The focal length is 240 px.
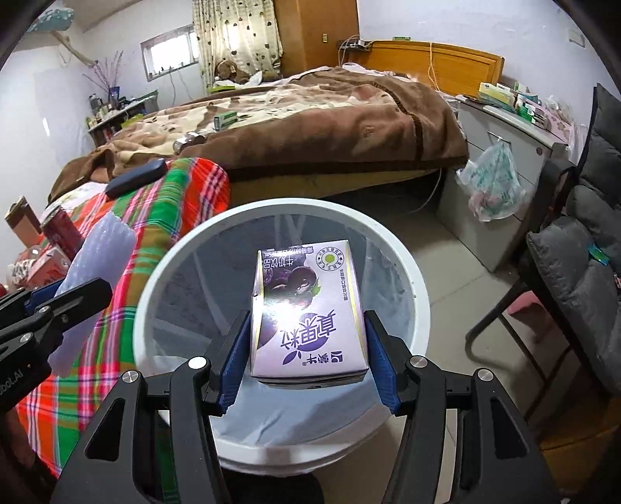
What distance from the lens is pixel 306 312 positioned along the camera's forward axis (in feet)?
0.341

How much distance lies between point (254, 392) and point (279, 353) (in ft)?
0.560

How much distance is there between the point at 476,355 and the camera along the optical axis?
1.771 ft

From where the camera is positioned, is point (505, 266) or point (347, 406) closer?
point (347, 406)

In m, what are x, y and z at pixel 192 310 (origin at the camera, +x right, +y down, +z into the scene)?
(-0.121, 0.058, 0.235)

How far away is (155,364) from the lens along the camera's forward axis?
5.68 inches

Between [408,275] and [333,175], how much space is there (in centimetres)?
57.3

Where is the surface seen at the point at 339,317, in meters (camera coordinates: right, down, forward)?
(0.015, 0.026, 0.100)

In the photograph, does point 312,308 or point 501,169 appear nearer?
point 312,308

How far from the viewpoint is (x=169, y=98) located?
6.125 ft

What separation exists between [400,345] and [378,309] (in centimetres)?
14.7

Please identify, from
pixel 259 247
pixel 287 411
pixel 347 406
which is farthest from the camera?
pixel 259 247

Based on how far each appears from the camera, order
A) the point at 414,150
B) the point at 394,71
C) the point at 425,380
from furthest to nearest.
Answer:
1. the point at 394,71
2. the point at 414,150
3. the point at 425,380

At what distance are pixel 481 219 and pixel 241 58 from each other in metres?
2.601

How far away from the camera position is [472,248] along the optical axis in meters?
0.786

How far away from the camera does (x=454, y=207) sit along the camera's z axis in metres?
0.817

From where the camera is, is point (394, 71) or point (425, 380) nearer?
point (425, 380)

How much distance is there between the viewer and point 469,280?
722 millimetres

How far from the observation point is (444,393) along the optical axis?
0.056 metres

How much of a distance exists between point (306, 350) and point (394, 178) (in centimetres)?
77.9

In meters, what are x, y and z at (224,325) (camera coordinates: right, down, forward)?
(-0.098, 0.084, 0.277)

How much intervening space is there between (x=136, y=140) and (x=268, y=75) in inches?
69.65

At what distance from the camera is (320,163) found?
2.101ft
